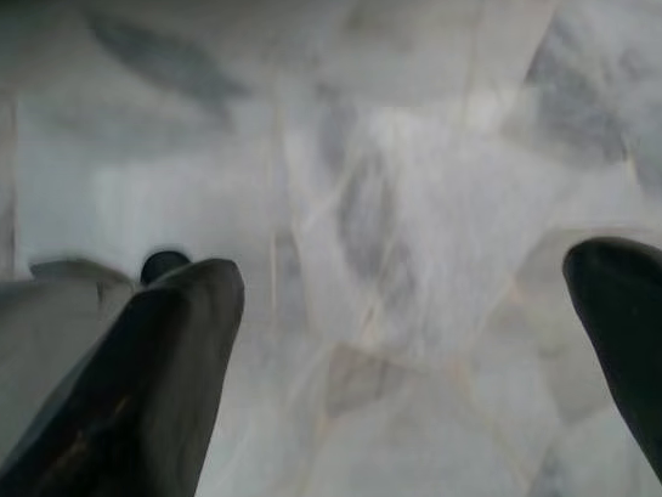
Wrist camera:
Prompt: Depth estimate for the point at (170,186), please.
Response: About 61.2 cm from the camera.

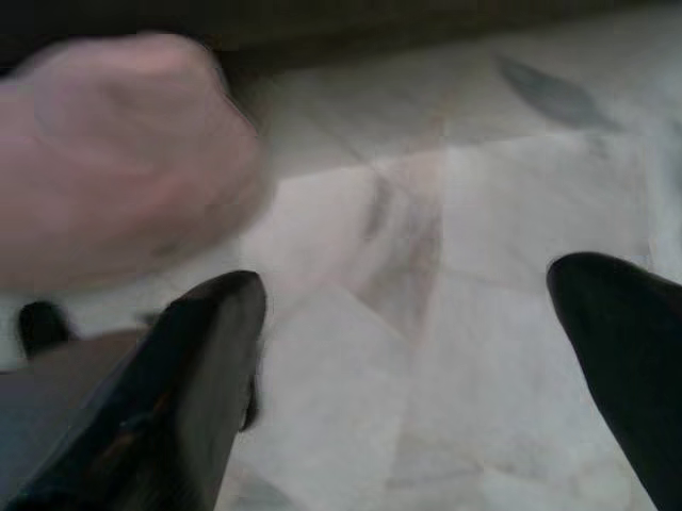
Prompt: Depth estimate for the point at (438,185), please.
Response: About 65.6 cm from the camera.

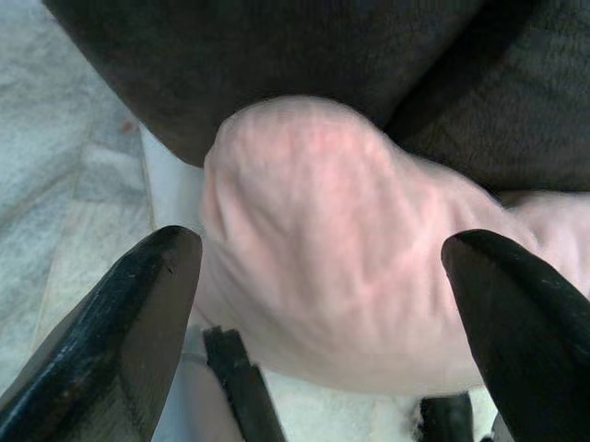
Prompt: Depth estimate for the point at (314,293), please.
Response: About 19.2 cm from the camera.

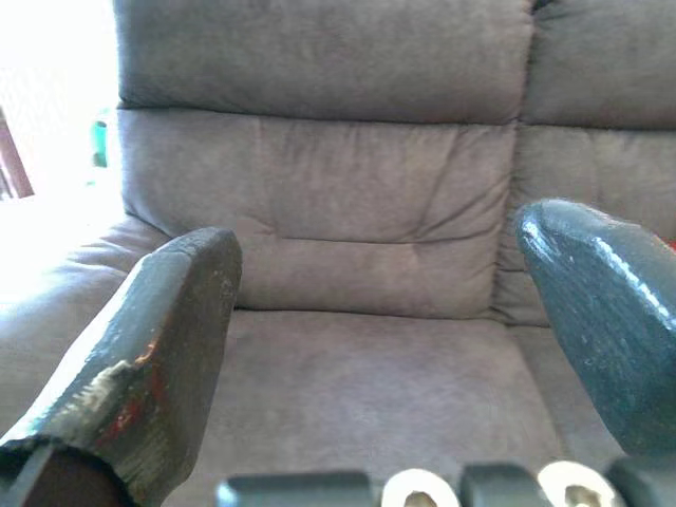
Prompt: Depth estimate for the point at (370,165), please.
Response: About 66.2 cm from the camera.

